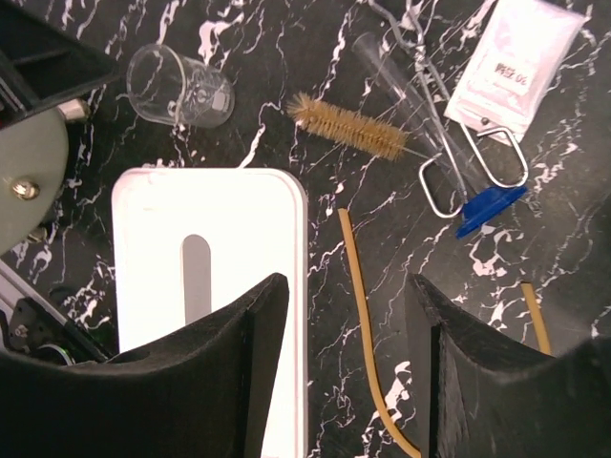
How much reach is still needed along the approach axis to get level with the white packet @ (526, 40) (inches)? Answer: 8.0 in
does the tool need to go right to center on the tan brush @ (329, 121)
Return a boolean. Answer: false
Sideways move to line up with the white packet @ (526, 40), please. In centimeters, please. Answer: right: 12.3 cm
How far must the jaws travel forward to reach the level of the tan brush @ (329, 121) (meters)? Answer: 0.192 m
